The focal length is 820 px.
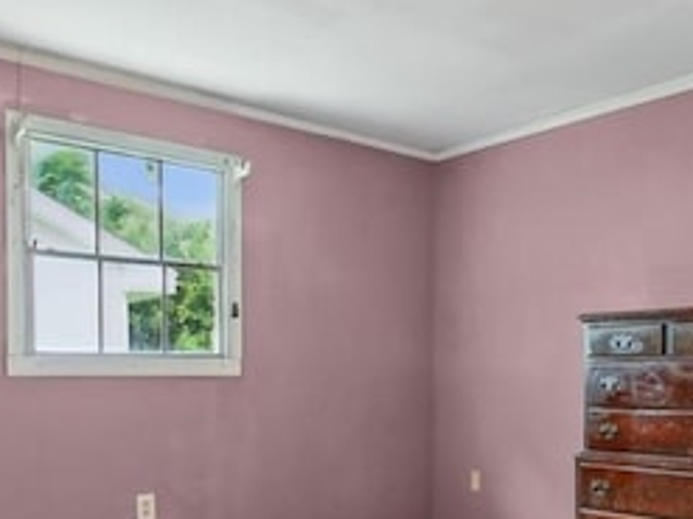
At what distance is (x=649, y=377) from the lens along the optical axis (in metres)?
3.07

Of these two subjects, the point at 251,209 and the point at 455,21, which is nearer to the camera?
the point at 455,21

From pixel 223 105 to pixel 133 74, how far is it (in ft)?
1.43

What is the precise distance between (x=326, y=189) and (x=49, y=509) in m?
2.09

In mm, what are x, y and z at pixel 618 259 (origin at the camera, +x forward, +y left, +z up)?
(3854, -1321, 2)

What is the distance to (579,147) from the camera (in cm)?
413

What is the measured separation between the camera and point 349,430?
4460mm

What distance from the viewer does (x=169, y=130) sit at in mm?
4117

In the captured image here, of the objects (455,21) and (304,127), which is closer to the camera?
(455,21)

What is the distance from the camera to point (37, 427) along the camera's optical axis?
11.8 ft

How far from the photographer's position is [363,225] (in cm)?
469

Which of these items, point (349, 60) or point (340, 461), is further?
point (340, 461)

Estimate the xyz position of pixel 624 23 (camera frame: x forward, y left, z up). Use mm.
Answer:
(3119, -1055, 874)

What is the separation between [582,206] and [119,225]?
2183mm

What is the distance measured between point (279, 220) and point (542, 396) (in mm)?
1635

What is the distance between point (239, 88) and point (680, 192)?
2.08 m

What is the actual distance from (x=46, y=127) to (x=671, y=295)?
278 centimetres

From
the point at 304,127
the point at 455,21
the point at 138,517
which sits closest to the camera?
the point at 455,21

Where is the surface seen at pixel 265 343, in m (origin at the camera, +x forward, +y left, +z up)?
(4.26, 0.39, -0.44)

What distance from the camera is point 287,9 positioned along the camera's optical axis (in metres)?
3.21

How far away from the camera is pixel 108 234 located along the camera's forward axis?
3.93 m

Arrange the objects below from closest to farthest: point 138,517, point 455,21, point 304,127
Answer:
point 455,21
point 138,517
point 304,127

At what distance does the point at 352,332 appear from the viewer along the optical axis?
15.0 feet
